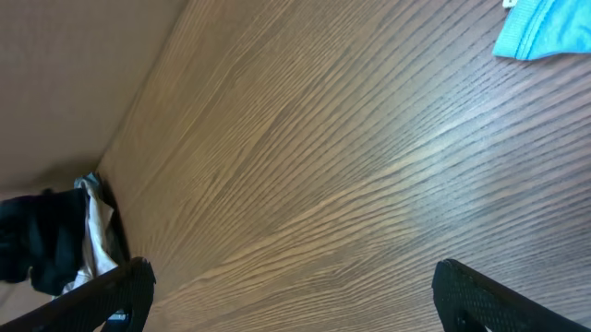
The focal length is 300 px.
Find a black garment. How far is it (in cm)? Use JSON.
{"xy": [42, 219], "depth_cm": 61.1}
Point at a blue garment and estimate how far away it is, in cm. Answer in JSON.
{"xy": [547, 29], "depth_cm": 18.4}
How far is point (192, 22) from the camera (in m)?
0.460
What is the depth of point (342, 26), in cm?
30.4
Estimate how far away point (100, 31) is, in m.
0.436
